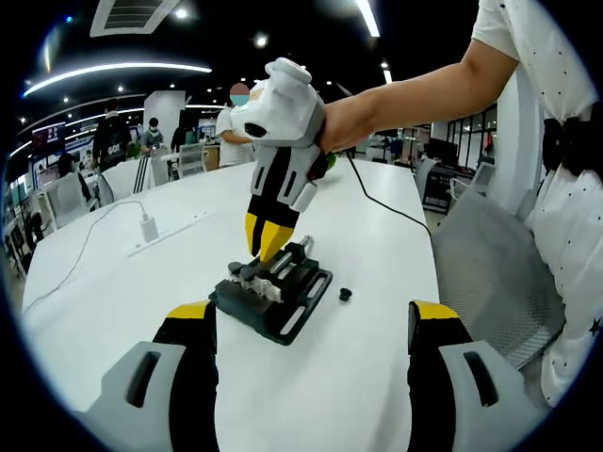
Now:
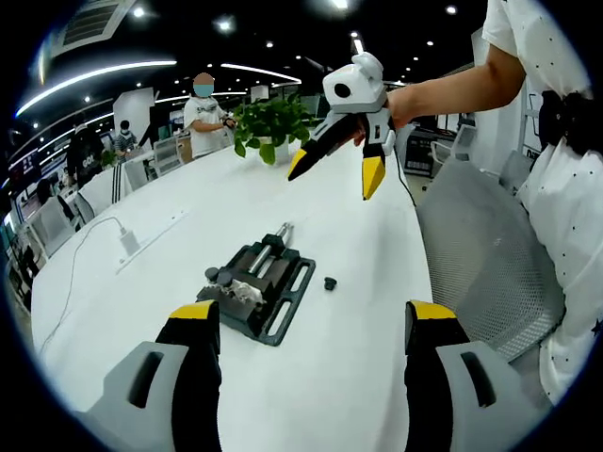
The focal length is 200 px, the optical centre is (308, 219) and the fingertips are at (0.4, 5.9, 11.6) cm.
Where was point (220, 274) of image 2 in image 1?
[242, 269]
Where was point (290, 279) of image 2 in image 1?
[308, 286]
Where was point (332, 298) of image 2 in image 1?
[346, 308]
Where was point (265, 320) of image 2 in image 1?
[279, 319]
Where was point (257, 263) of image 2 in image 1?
[278, 266]
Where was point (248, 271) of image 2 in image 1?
[269, 272]
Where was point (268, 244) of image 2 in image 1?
[291, 251]
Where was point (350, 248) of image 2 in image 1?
[366, 265]
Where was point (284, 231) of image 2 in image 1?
[306, 242]
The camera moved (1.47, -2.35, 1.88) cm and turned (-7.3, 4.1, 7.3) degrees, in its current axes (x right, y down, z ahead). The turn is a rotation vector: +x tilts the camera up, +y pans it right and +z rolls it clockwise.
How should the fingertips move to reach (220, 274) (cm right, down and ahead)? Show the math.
In image 1: (242, 269)
Lens distortion: too large to triangulate
Estimated depth: about 21.0 cm
Right of the camera: about -10.3 cm
Down from the camera: about 6.4 cm
From the fingertips = (right, down, depth) - fingertips = (-10.3, 6.4, 21.0) - (0.4, 5.9, 11.6) = (-10.7, 0.5, 9.4) cm
Between the fingers? no
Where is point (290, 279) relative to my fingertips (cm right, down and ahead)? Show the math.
In image 1: (308, 286)
Lens distortion: small
Without the rotation = (308, 286) rotated by (7.3, -4.1, -7.3) degrees = (301, 259)
Shift in y = 259 - 279 = -20 px
Pixels from centre = 259 - 219 = 40 px
Depth = (focal length * move down - pixels from centre * move ahead) / shift = (200 * (-2.35) - 40 * 1.88) / (-20) = (-470 - 75.2) / (-20) = -545.2 / (-20) = 27.3 cm
Right of the camera: about -2.5 cm
Down from the camera: about 8.4 cm
From the fingertips = (right, down, depth) - fingertips = (-2.5, 8.4, 27.3) - (0.4, 5.9, 11.6) = (-2.9, 2.5, 15.7) cm
Between the fingers? no
